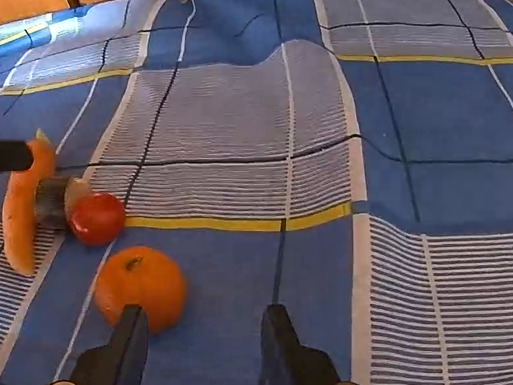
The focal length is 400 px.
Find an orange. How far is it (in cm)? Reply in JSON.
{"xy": [145, 278], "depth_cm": 16.3}
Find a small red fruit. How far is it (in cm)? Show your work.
Position in the image: (98, 216)
Edges: (68, 218), (125, 218)
Span in pixels = 125 − 68 = 57 px
Real span ≈ 3.2 cm
Distance from the camera = focal length × real span ÷ span in pixels = 400 × 3.2 ÷ 57 = 22.5 cm
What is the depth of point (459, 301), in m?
0.150
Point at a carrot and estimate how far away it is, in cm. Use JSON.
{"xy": [17, 207], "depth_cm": 23.1}
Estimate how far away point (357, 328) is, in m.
0.145
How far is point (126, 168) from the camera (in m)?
0.260
